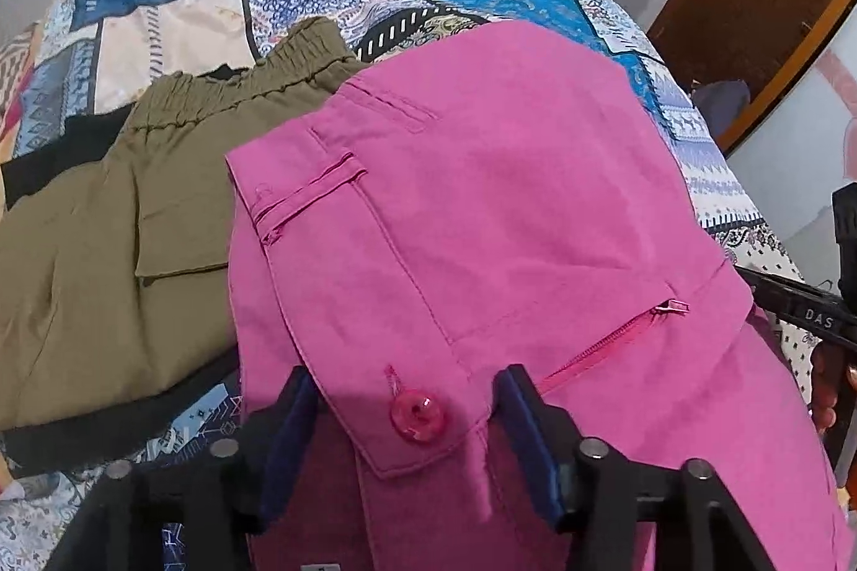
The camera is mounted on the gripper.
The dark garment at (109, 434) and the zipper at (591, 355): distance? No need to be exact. 22 centimeters
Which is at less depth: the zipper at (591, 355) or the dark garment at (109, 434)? the zipper
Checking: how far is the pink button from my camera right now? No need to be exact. 10 centimeters
